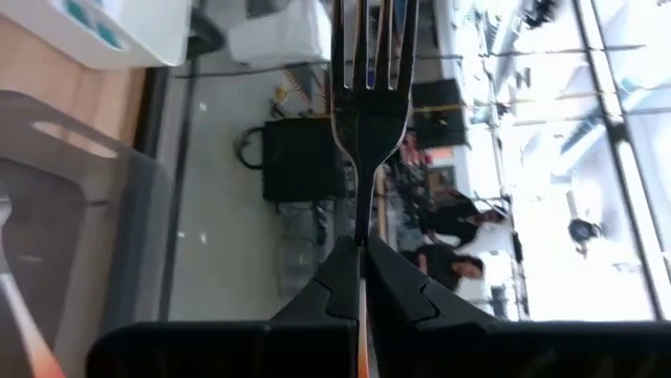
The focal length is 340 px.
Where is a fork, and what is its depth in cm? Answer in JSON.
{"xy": [369, 113], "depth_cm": 9.3}
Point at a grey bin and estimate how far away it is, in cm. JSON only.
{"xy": [85, 239], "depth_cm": 28.9}
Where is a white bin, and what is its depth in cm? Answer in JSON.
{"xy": [115, 33], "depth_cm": 25.4}
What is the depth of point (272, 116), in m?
2.702
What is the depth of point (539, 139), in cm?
353.7
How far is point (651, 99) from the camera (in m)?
2.998
